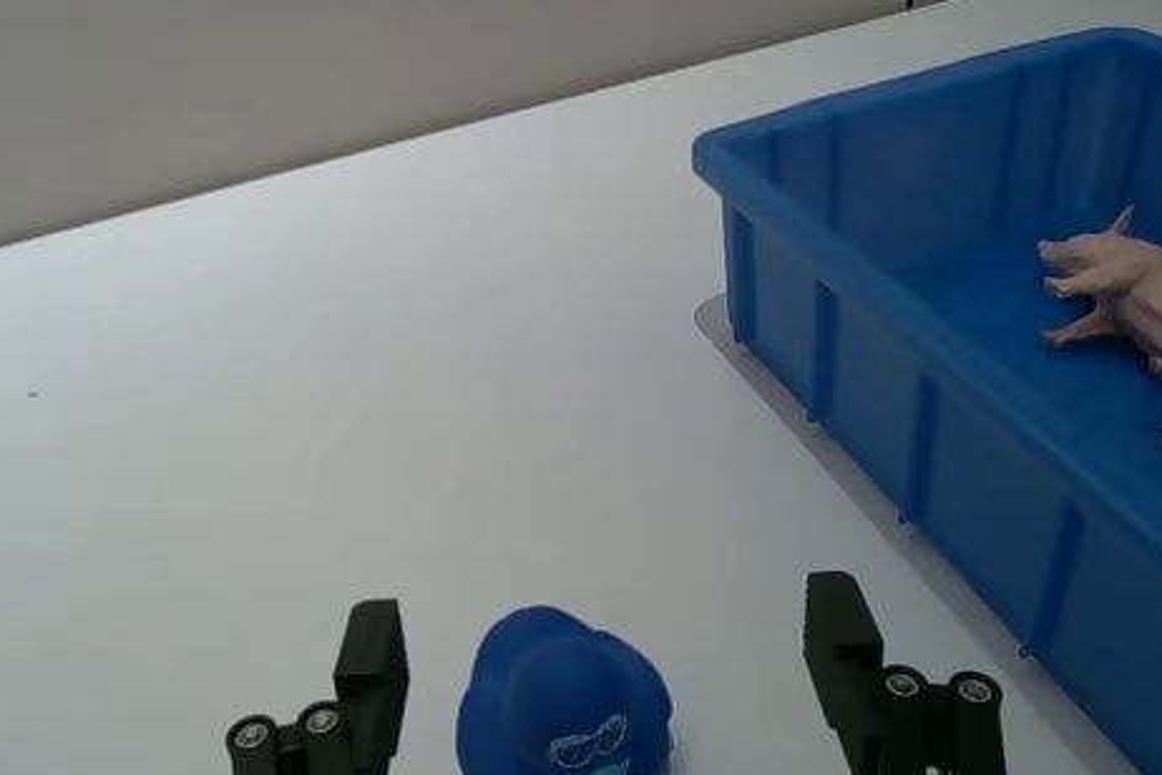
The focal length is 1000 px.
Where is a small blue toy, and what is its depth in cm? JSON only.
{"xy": [567, 708], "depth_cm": 19.1}
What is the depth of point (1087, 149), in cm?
36.9
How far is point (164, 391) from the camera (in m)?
0.348
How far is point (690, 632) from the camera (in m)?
0.259
